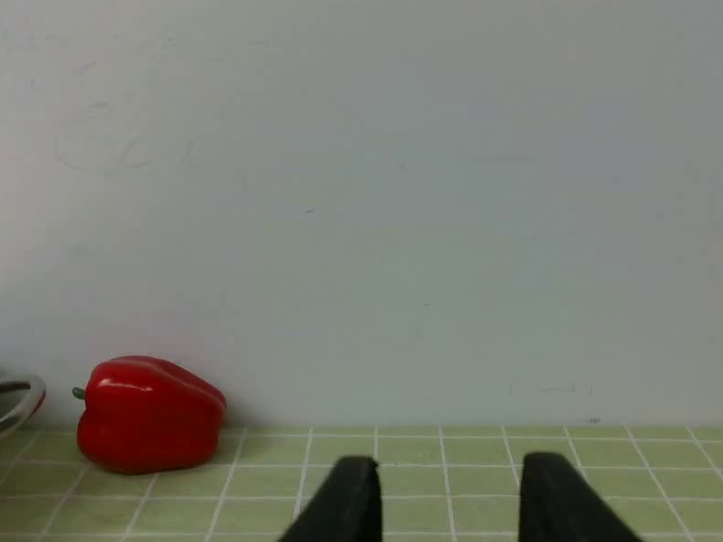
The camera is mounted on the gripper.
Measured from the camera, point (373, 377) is 581 mm away.
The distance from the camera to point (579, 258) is 549 mm.
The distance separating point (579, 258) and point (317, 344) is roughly 189 mm.
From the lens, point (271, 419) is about 593 mm away.
